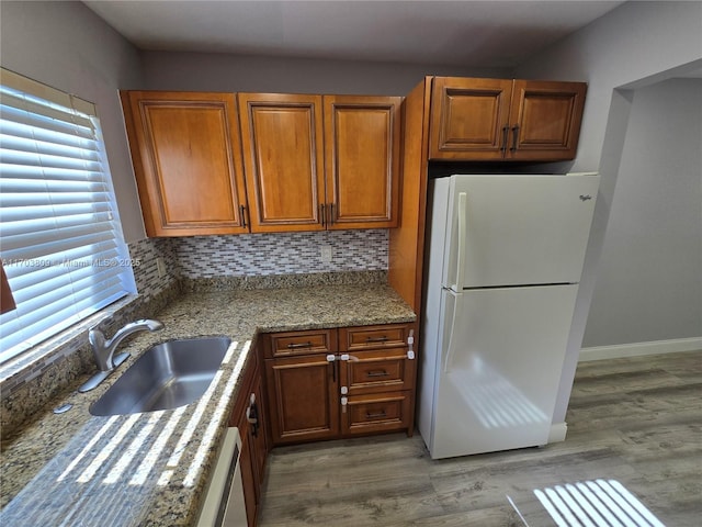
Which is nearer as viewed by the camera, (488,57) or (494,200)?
(494,200)

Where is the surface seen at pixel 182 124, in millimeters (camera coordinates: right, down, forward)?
(-910, -750, 1511)

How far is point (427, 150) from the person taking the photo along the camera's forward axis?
1432mm

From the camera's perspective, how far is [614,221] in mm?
2371

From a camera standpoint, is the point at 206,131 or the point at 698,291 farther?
the point at 698,291

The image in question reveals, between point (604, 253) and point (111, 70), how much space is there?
364 cm

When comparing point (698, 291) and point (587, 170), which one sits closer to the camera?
point (587, 170)

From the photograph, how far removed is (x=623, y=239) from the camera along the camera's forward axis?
242cm

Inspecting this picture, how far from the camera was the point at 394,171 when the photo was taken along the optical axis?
169cm

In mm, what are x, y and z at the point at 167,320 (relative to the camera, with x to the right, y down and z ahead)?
(-1050, 323, 1598)

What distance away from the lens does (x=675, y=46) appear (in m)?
1.11

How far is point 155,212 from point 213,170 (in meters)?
0.41

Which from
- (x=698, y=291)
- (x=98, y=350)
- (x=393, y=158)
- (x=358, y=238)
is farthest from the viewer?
(x=698, y=291)

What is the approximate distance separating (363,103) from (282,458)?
2169 millimetres

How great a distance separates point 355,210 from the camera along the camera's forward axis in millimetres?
1728

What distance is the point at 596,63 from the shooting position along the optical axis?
4.62 feet

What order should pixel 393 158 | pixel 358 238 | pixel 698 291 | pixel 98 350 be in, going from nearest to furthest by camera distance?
pixel 98 350
pixel 393 158
pixel 358 238
pixel 698 291

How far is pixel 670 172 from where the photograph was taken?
2299mm

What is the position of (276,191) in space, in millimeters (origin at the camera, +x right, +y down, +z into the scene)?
(-437, -424, 1649)

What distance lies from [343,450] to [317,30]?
2.44 metres

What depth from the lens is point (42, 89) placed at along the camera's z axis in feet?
3.41

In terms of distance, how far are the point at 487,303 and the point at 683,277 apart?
260 centimetres

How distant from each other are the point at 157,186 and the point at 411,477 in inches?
87.0
